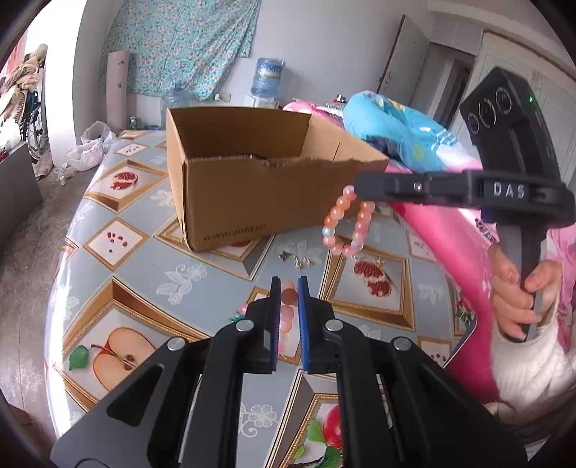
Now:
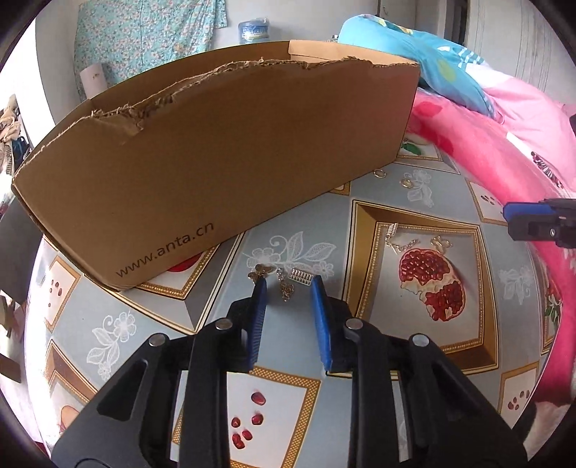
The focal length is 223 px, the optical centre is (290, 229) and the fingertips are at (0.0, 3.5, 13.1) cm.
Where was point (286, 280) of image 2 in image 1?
[298, 261]
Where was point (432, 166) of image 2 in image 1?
[384, 220]
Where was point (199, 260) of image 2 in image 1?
[250, 243]
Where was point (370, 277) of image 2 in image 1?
[339, 268]
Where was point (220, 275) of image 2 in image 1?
[263, 252]
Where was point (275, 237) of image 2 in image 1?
[292, 240]
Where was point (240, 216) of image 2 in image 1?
[278, 225]
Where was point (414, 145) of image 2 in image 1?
[376, 206]
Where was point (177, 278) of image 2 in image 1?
[236, 250]
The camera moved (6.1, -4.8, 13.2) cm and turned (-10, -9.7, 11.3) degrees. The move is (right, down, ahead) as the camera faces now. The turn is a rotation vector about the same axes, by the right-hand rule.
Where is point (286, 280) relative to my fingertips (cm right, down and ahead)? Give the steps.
Match in image 1: (298, 261)
Lens distortion: small
Without the rotation = (298, 261) rotated by (10, 9.7, -11.3) degrees = (338, 216)
Shift in y = 216 - 280 = -64 px
Pixels from centre = 216 - 229 = -13 px
Depth = (focal length * move down - pixels from centre * move ahead) / shift = (223 * (-4.8) - (-13) * 13.2) / (-64) = (-1070.4 - (-171.6)) / (-64) = -898.8 / (-64) = 14.0 cm
Right of the camera = (x - centre x) * depth / focal length = (286 - 290) * 14.0 / 223 = -0.3 cm
Down from the camera = (y - centre y) * depth / focal length = (280 - 229) * 14.0 / 223 = 3.2 cm
From the fingertips = (right, down, depth) - fingertips = (-0.3, 3.2, 14.0) - (0.0, 3.5, 13.1) = (-0.3, -0.3, 0.9) cm
Between the fingers? maybe
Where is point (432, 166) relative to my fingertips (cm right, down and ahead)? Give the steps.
Match in image 1: (384, 220)
Lens distortion: too large to triangulate
Depth by eye ≈ 21.8 cm
Right of the camera ≈ 16.8 cm
Down from the camera ≈ -7.5 cm
From the fingertips = (right, down, depth) - fingertips = (16.8, -7.5, 21.8) - (0.0, 3.5, 13.1) = (16.8, -11.0, 8.7) cm
Between the fingers? no
